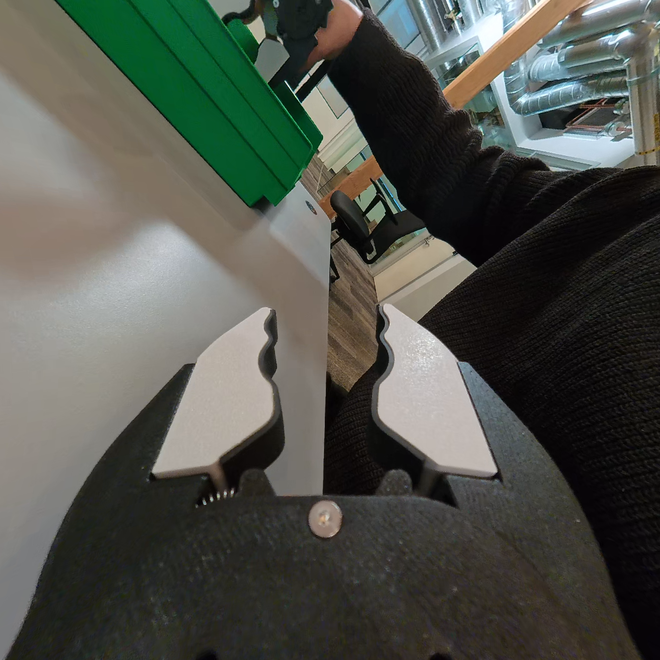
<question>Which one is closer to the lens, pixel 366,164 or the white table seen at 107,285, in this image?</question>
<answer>The nearer one is the white table seen at 107,285.</answer>
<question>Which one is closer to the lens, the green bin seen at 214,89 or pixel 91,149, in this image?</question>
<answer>The nearer one is pixel 91,149.</answer>
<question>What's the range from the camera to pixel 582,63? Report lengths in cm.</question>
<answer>Estimated at 216.6 cm.</answer>
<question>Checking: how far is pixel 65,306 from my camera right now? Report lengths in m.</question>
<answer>Maybe 0.126 m.</answer>
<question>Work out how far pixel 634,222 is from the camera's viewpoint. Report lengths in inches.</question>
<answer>That's 9.6 in.</answer>
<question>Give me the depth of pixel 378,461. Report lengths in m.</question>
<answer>The depth is 0.076 m.</answer>
